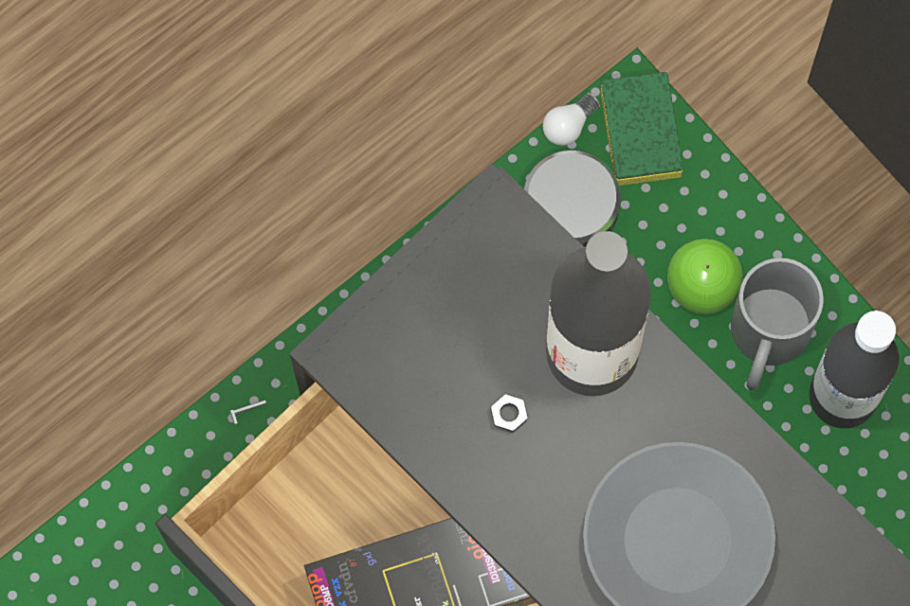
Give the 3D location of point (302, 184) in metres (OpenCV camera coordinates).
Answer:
(-0.171, -0.134, 3.442)

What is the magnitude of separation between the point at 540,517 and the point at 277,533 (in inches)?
10.42

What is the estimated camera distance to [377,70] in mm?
3476

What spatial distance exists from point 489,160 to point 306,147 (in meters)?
0.21

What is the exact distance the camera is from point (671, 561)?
245.6 centimetres

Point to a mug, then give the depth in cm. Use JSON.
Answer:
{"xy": [775, 313], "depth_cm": 267.4}

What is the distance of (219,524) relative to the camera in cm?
261.7

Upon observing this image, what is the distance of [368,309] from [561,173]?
258mm

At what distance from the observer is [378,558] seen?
256.7 cm

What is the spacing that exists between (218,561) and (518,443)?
26.4 centimetres

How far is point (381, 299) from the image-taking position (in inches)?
99.14

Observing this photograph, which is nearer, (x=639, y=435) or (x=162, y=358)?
(x=639, y=435)

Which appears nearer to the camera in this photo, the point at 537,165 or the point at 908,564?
the point at 908,564

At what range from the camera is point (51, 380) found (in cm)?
338.7

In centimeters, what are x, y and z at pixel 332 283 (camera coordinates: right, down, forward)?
(-13.7, -2.2, 341.2)

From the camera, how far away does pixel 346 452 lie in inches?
103.62

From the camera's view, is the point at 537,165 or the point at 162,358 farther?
the point at 162,358

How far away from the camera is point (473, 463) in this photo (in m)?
2.48

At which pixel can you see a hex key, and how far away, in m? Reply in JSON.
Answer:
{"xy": [244, 409], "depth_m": 2.657}
